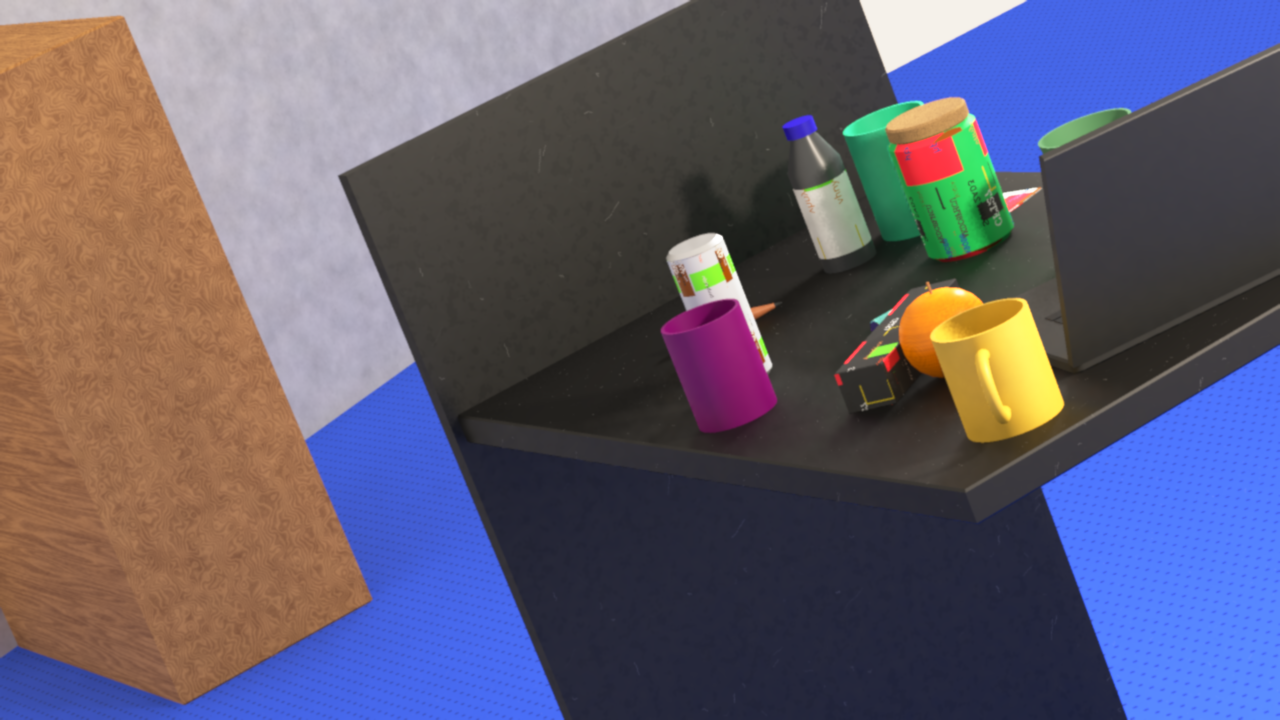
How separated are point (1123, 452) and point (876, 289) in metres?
2.09

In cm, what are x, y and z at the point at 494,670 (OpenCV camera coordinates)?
(-21.9, 46.7, 562.1)

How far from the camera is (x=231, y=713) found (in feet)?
19.37

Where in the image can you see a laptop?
(1161, 215)

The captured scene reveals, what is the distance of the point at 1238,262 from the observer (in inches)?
118.48

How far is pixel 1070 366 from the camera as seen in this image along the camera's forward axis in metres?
3.00

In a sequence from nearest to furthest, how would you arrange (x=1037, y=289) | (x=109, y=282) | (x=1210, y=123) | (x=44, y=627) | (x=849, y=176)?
(x=1210, y=123) → (x=1037, y=289) → (x=849, y=176) → (x=109, y=282) → (x=44, y=627)

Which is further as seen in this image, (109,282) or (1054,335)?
(109,282)

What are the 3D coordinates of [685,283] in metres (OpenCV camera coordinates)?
(0.040, -0.067, 3.294)

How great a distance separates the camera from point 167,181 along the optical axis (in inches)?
235.00

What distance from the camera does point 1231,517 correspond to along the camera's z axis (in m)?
5.07

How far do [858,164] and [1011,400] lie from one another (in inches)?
28.63

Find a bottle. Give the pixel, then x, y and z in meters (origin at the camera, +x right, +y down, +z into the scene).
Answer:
(826, 199), at (0.177, -0.152, 3.545)

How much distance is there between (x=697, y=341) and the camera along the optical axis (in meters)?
3.19

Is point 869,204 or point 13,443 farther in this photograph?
point 13,443

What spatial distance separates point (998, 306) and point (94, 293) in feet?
10.43

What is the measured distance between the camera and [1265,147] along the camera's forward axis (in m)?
2.95

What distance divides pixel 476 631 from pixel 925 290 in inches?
105.17

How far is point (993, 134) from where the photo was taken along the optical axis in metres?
7.60
